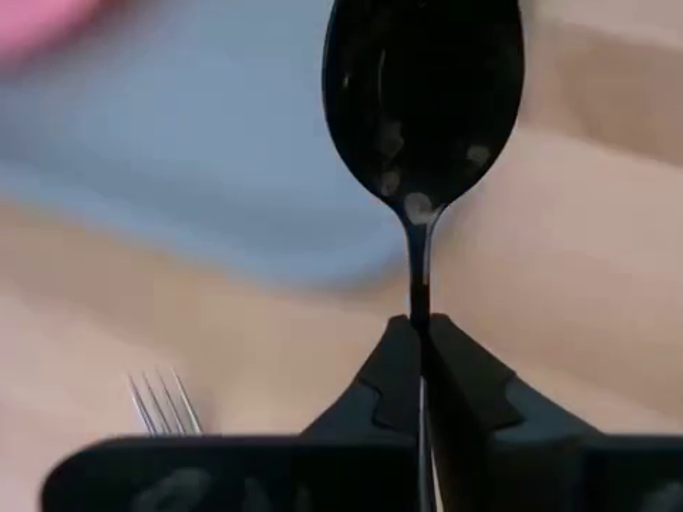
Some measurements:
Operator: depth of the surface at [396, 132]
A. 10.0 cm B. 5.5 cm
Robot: A
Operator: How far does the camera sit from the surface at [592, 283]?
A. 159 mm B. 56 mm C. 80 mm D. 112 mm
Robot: A
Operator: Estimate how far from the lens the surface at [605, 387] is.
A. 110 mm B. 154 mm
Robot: B
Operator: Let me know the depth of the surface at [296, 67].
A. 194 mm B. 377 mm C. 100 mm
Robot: A
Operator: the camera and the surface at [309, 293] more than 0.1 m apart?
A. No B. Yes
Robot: B
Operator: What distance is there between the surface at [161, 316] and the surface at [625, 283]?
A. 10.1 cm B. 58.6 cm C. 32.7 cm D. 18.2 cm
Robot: D
